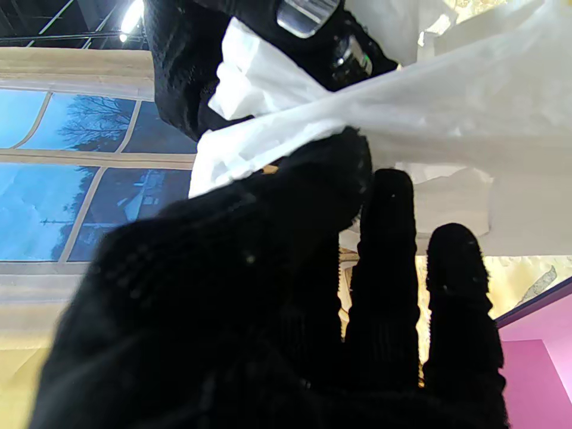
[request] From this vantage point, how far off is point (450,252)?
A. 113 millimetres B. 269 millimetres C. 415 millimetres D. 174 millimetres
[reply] A
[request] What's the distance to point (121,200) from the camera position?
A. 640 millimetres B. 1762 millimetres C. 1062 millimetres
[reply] A
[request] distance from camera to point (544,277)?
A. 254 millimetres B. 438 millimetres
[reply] A
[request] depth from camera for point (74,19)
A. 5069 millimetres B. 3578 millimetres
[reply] B
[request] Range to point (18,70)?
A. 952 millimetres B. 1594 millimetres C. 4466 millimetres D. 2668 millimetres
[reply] A
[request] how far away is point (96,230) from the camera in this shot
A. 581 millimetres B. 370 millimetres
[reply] A
